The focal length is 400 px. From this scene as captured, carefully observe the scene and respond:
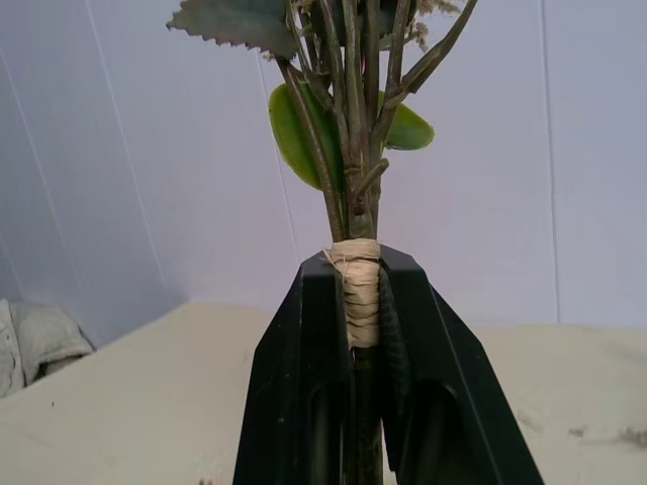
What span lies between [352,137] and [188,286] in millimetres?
818

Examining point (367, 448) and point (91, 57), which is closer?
point (367, 448)

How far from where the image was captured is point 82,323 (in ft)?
3.602

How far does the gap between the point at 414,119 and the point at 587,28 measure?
0.440 m

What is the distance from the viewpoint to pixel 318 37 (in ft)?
0.302

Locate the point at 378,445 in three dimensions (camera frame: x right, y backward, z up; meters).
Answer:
(0.012, -0.081, -0.042)

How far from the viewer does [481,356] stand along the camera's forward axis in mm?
64

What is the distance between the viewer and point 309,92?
0.093 metres

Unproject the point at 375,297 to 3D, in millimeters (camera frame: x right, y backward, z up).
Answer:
(12, -82, -12)

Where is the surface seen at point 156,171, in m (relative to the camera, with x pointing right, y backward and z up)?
(-0.317, -0.782, 0.137)

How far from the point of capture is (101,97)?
782 mm

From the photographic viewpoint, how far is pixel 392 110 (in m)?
0.095

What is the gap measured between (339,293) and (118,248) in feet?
3.143

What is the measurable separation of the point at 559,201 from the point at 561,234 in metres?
0.042

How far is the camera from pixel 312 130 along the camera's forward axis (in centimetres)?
9.2

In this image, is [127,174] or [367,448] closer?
[367,448]

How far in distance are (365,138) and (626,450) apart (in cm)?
39.7

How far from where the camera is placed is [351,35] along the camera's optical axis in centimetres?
8.8

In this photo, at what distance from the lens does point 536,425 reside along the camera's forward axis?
14.76 inches

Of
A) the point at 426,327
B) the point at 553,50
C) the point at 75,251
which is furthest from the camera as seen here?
the point at 75,251

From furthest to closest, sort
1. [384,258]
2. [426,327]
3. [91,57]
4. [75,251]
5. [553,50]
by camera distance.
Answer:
[75,251], [91,57], [553,50], [384,258], [426,327]

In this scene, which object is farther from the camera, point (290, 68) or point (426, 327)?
point (290, 68)

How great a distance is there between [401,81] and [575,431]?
397mm
